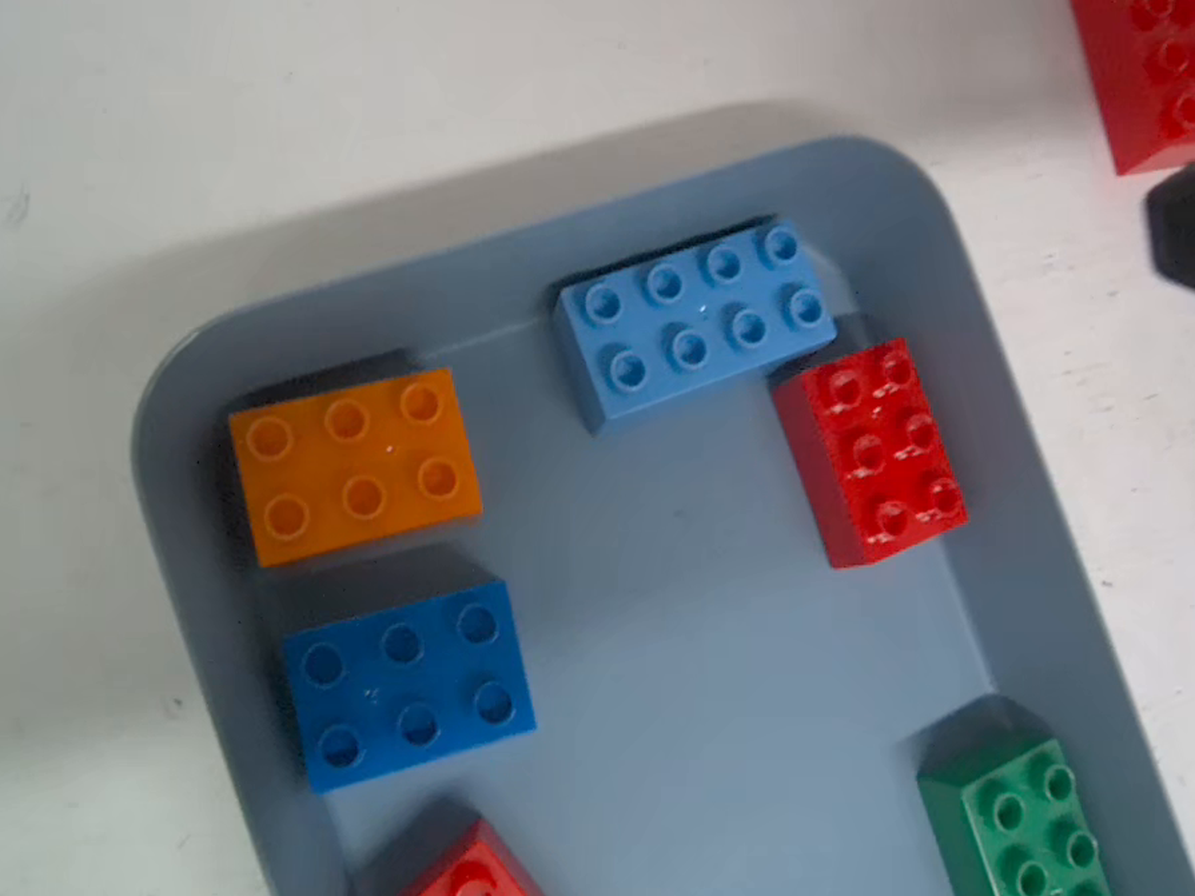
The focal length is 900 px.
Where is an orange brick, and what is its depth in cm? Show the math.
Pixel: (351, 464)
Edges: (242, 493), (467, 441)
Size in pixels = √((467 - 242)² + (493 - 441)²) = 231 px
Physical size ≈ 4.8 cm
Distance from the camera = focal length · physical size / size in pixels = 900 · 4.8 / 231 = 18.7 cm
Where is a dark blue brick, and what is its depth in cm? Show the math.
Pixel: (410, 684)
Edges: (297, 717), (521, 659)
Size in pixels = √((521 - 297)² + (717 - 659)²) = 231 px
Physical size ≈ 4.7 cm
Distance from the camera = focal length · physical size / size in pixels = 900 · 4.7 / 231 = 18.3 cm
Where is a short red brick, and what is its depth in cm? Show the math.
Pixel: (872, 450)
Edges: (837, 359), (904, 551)
Size in pixels = √((904 - 837)² + (551 - 359)²) = 203 px
Physical size ≈ 4.8 cm
Distance from the camera = focal length · physical size / size in pixels = 900 · 4.8 / 203 = 21.3 cm
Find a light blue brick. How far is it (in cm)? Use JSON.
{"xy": [696, 326], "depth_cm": 22.0}
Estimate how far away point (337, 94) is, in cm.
22.7
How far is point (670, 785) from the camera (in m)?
0.22
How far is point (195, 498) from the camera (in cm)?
19.0
